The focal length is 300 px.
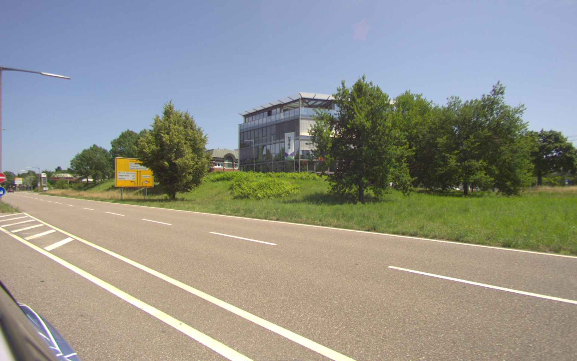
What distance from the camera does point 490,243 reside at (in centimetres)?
714

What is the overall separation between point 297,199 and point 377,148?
27.5 feet

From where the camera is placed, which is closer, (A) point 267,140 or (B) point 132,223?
(B) point 132,223

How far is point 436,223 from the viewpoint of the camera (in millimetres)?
10966

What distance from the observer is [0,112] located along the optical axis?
60.9 ft

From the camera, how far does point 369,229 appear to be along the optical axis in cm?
962

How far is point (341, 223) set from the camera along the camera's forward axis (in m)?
11.0

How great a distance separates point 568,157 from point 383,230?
171ft

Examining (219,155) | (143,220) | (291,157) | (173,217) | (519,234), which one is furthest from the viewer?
(219,155)

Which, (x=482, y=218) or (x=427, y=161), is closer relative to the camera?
(x=482, y=218)

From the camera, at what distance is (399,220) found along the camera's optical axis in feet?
38.5

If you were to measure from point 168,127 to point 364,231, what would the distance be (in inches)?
1005

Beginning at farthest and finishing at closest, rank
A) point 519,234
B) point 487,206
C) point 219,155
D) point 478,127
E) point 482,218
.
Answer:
1. point 219,155
2. point 478,127
3. point 487,206
4. point 482,218
5. point 519,234

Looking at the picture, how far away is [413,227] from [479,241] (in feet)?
8.11

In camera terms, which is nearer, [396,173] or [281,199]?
[396,173]

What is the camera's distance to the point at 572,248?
6345 mm

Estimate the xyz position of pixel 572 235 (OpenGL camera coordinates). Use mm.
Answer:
(7821, -1469, -8138)

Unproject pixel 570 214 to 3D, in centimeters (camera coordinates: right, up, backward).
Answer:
(1130, -133, -1181)

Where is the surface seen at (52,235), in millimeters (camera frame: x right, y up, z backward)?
(-7661, -1782, -9922)

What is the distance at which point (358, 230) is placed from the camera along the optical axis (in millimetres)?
9800

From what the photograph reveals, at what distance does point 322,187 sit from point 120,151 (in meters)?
47.0

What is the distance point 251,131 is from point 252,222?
46.9 meters

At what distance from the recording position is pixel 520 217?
11.5 metres
